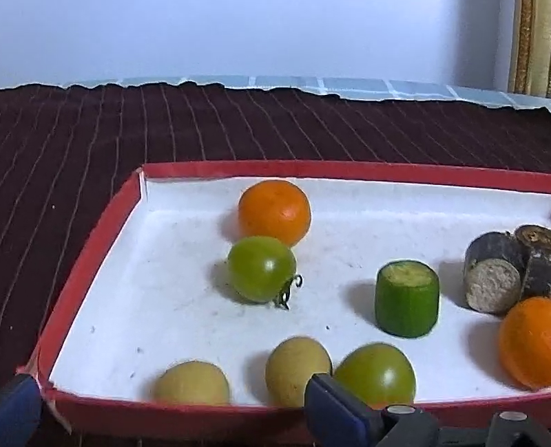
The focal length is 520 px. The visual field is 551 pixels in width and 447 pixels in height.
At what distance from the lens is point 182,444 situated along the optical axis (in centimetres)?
18.2

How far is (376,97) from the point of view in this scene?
1.995 feet

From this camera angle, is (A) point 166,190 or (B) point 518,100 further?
(B) point 518,100

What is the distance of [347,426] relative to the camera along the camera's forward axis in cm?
10.5

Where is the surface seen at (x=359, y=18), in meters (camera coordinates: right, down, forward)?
(0.159, -0.357, 0.847)

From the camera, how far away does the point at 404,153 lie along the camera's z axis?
1.464 feet

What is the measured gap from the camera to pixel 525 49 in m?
0.720

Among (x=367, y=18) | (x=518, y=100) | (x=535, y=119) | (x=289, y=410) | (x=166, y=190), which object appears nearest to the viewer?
(x=289, y=410)

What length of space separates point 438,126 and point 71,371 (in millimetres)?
432

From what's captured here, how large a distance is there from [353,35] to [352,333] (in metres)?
0.738

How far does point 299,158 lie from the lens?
0.426 m

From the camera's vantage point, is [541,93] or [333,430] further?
[541,93]

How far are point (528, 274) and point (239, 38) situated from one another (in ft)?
2.522

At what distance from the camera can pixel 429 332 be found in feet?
0.804

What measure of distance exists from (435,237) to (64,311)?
0.741ft

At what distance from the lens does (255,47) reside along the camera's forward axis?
2.941 feet

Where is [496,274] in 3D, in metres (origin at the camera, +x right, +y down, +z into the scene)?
(0.114, 0.024, 0.245)

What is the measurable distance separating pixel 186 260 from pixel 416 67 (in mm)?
729

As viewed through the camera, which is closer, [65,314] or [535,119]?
[65,314]

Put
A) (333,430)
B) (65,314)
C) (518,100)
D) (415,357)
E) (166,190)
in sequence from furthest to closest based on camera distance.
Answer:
(518,100), (166,190), (415,357), (65,314), (333,430)

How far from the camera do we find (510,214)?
345 millimetres

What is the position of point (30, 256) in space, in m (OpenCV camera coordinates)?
(-0.149, 0.019, 0.289)

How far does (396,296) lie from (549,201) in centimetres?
19.0
